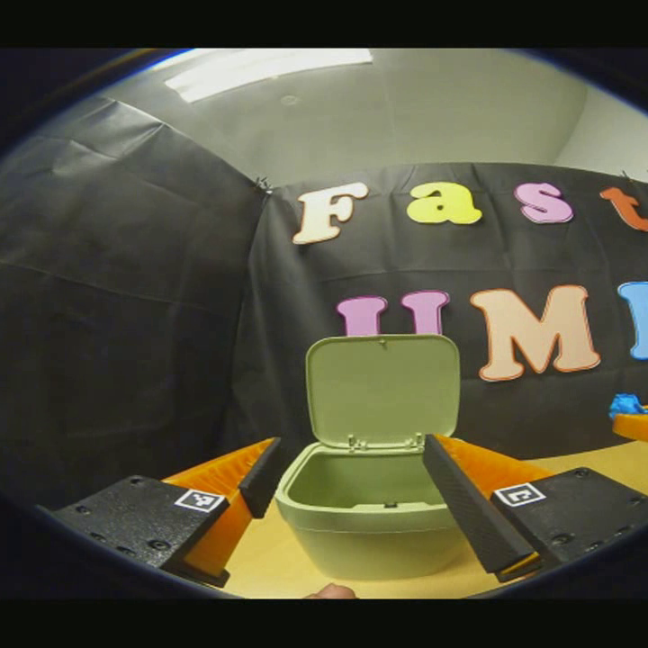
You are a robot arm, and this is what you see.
camera range to the lid located at (382, 379): 13.5 in
width across the lid located at (382, 379): 7.6 in
the lid located at (382, 379) to the pale green desktop garbage bin located at (371, 493) straight line: 7.8 in
